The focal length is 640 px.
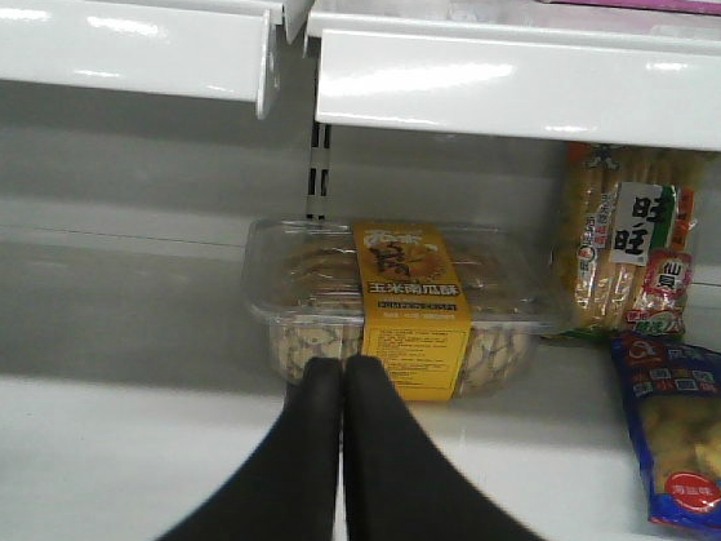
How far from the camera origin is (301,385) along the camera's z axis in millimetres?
103

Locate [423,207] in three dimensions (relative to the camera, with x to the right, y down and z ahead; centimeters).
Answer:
(6.4, -6.3, 63.0)

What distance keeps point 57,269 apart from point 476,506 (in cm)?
62.7

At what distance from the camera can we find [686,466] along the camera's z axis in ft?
1.372

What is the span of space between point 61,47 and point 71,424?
0.313 m

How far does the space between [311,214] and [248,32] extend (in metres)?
0.424

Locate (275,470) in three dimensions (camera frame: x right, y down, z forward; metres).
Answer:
(-0.010, 0.025, 0.079)

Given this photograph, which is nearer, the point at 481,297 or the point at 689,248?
the point at 481,297

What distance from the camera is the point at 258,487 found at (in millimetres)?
75

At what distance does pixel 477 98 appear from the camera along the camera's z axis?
199 millimetres

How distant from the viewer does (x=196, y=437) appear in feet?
1.468

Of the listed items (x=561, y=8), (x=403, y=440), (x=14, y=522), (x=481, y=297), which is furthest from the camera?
(x=481, y=297)

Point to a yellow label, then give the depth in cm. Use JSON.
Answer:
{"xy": [400, 310], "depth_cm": 44.0}

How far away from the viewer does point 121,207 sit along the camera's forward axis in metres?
0.637

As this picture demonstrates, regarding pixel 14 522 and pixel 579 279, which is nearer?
pixel 14 522

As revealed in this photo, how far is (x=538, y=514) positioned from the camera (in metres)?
0.414

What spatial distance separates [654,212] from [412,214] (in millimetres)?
217

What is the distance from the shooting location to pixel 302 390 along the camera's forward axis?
101mm
